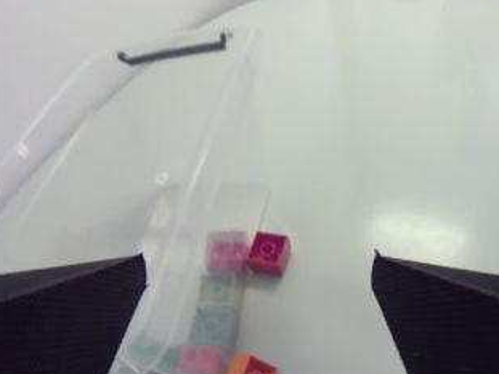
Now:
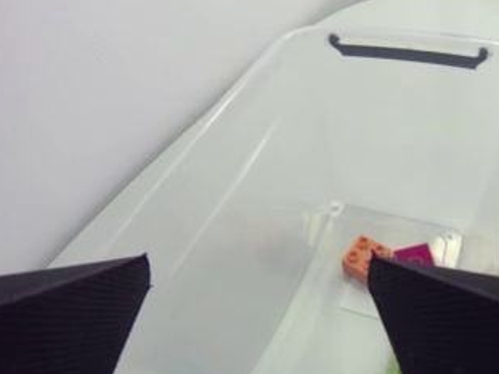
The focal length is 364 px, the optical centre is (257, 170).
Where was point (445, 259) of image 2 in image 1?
[241, 209]
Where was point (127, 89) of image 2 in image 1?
[28, 100]
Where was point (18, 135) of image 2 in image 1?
out of view
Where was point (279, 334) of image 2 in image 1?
hidden
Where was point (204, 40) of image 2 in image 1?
[91, 55]
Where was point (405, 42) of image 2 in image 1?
[172, 42]
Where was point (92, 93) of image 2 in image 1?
[1, 105]
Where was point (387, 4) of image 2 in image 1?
[267, 4]
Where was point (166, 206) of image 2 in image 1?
[4, 165]
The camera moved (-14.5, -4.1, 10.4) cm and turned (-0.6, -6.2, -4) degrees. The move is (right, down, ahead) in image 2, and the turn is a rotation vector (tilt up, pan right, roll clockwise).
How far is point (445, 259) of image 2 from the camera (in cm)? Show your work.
Match in image 1: (241, 209)
Lens distortion: too large to triangulate
Depth ≈ 28.7 cm
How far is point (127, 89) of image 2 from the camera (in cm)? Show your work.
Match in image 1: (28, 100)
Lens distortion: too large to triangulate
Depth ≈ 44.9 cm
